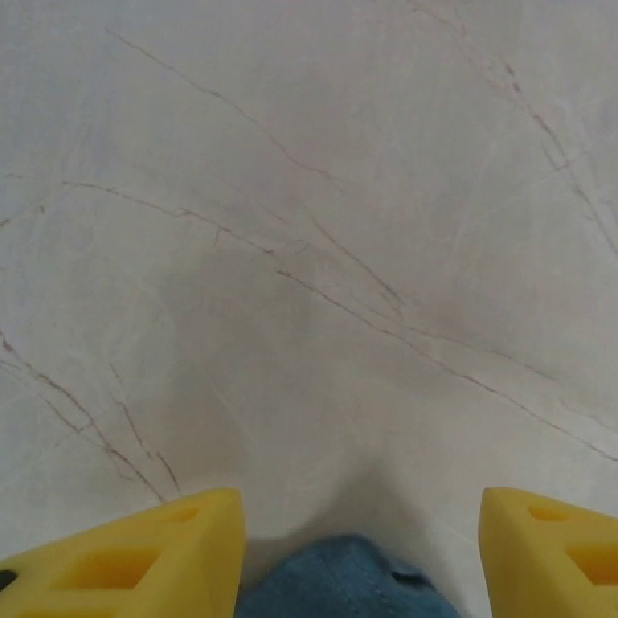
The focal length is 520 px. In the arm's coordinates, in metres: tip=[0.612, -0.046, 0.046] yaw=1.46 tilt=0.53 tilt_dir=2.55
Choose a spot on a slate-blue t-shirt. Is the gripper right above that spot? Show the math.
Slate-blue t-shirt: pixel (346, 596)
Spot straight below the gripper: (340, 488)
Error right in the image ≈ 0.000 m
Error up in the image ≈ -0.022 m
Image right, in the arm's axes = (cos(yaw), sin(yaw)) = (cos(1.46), sin(1.46)) = (0.111, 0.994)
Image up, in the arm's axes = (-sin(yaw), cos(yaw)) = (-0.994, 0.111)
Move = error right × image right + error up × image up = 0.000 × (0.111, 0.994) + (-0.022) × (-0.994, 0.111) = (0.022, -0.002) m
Target = tip + move = (0.612, -0.046) + (0.022, -0.002) = (0.634, -0.048) m
Length of the move = √(0.022² + (-0.002)²) = 0.022 m
Lined up (within 0.02 m)? 0.022 ≥ 0.02, so no
